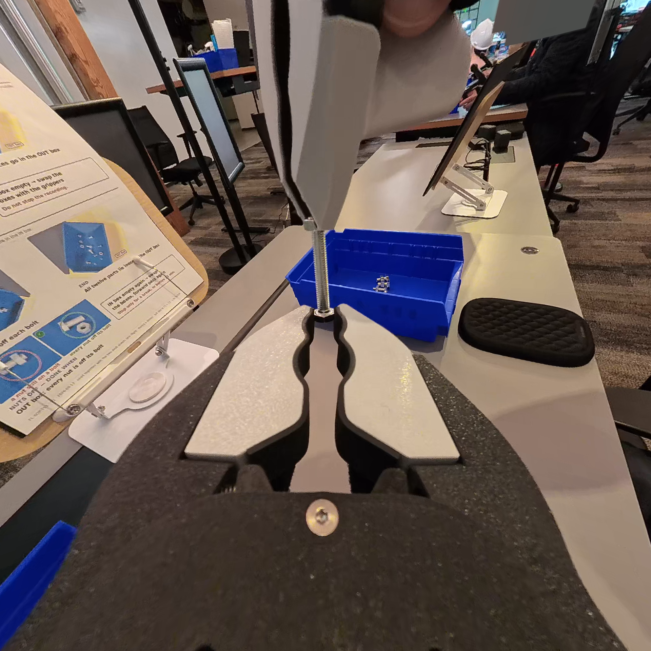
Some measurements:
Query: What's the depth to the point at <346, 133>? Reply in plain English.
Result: 7.9 cm or so.
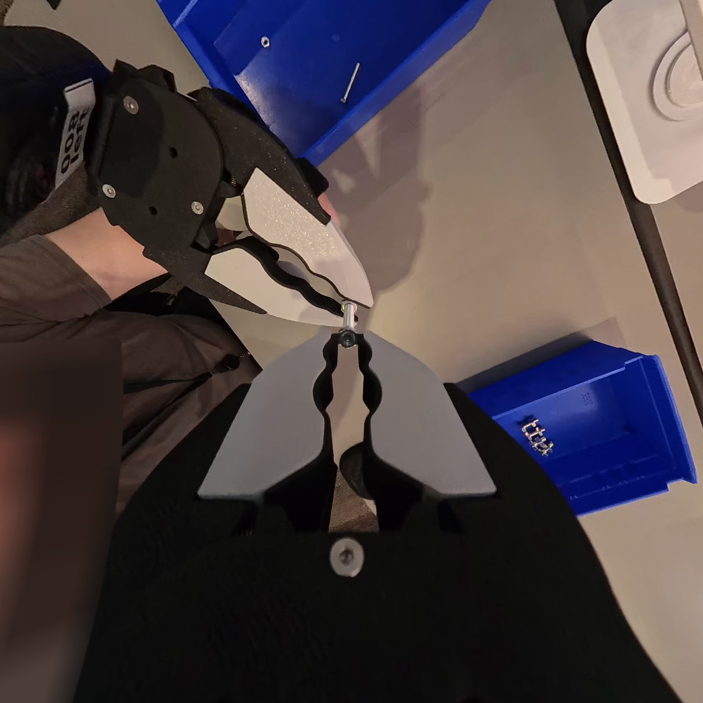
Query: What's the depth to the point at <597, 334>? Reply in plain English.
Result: 44.3 cm or so.
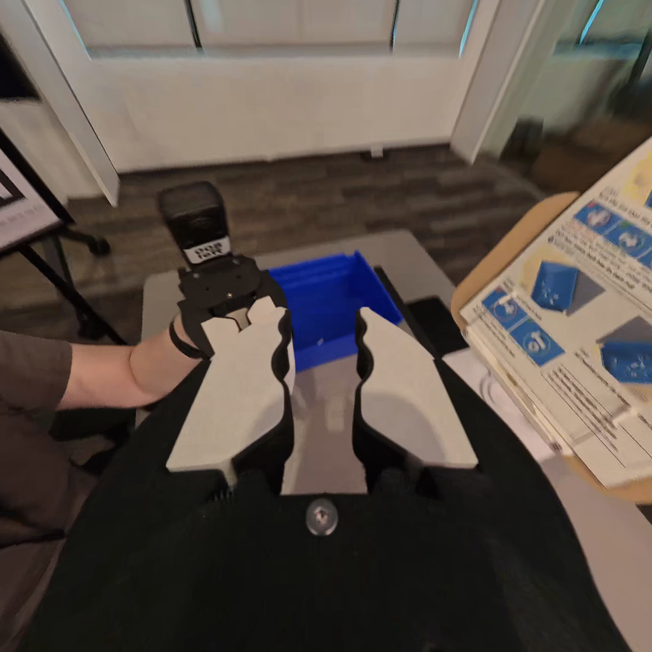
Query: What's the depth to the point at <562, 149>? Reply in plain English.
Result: 250.6 cm or so.
